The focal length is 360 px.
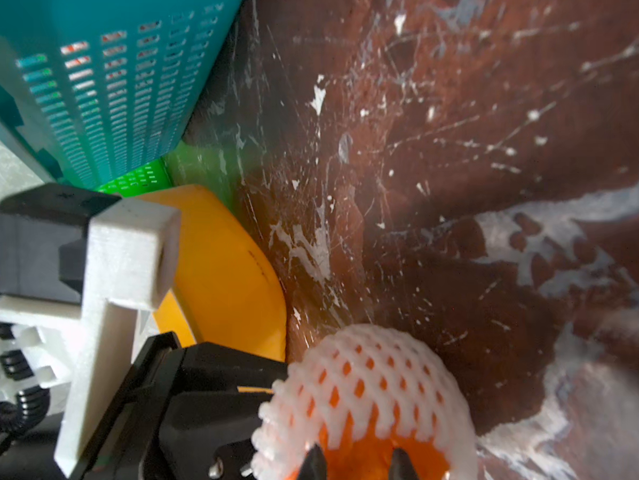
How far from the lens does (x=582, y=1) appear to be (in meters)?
0.064

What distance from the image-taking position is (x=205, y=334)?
21.9 cm

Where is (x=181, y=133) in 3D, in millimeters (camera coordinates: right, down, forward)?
(-122, -89, 345)

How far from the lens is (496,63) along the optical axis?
0.081 metres

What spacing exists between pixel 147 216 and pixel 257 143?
107mm

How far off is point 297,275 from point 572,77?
0.584ft

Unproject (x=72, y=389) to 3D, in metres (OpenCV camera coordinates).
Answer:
(-0.082, 0.048, 0.128)

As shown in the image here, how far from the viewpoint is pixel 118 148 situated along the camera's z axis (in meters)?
0.279

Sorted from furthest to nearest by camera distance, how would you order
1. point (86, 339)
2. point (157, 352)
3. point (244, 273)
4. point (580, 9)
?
1. point (244, 273)
2. point (157, 352)
3. point (86, 339)
4. point (580, 9)

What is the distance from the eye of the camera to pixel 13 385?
146 mm

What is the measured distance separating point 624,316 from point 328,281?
5.33 inches

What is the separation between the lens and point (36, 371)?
14.4 cm

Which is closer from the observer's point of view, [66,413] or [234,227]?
[66,413]

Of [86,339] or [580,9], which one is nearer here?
[580,9]

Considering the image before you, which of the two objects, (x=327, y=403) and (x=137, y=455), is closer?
(x=327, y=403)

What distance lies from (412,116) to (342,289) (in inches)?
3.71

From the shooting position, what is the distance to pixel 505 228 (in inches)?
3.57

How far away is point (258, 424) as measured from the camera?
0.144m

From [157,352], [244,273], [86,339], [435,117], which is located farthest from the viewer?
[244,273]

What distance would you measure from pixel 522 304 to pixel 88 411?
147mm

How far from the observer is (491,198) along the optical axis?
3.61 inches

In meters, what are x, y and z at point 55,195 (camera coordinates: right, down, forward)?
(-0.083, -0.013, 0.124)
